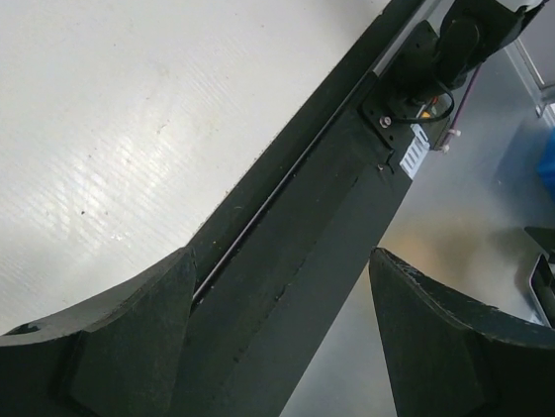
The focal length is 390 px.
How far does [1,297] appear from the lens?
253 millimetres

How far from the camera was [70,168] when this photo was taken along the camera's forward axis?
282 millimetres

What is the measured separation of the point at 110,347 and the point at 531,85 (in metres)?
0.802

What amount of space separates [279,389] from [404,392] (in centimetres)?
26.9

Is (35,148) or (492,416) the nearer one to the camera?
(492,416)

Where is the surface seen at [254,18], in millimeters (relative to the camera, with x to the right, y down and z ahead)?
(-22, -185, 379)

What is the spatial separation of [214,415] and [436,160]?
0.400m

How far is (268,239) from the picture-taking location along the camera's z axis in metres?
0.362

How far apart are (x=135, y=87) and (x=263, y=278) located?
194 mm

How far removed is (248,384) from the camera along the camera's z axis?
1.093 feet

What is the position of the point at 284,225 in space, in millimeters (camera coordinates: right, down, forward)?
(7, 16, 373)

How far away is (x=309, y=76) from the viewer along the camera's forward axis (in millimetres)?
410

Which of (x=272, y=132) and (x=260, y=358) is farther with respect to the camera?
(x=272, y=132)

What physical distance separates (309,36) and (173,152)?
0.204 m

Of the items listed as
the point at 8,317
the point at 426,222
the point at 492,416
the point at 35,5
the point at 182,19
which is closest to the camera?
the point at 492,416

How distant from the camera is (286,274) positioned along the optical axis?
1.203 ft

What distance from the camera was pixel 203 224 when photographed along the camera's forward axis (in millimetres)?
333

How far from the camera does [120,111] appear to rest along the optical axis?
0.304 metres

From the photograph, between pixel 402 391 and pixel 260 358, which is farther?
pixel 260 358

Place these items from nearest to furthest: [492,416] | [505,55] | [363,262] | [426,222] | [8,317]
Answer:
[492,416], [8,317], [363,262], [426,222], [505,55]

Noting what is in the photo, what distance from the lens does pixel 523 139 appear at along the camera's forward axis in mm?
638

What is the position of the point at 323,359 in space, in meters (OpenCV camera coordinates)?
(0.046, 0.148, 0.379)

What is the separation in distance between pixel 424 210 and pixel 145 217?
0.340m
